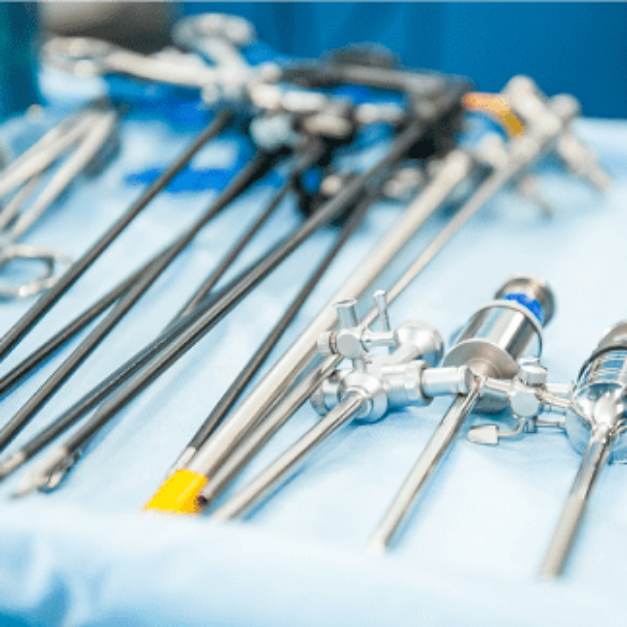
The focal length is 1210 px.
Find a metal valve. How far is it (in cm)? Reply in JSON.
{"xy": [386, 368], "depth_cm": 46.4}
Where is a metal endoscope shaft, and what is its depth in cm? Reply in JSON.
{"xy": [322, 322], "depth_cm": 51.0}
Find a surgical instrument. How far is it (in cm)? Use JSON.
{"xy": [231, 293], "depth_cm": 52.1}
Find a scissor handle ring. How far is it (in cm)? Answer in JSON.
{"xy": [29, 285], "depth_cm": 54.7}
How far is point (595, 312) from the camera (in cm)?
57.1
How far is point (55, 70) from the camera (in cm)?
79.3
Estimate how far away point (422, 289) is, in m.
0.588
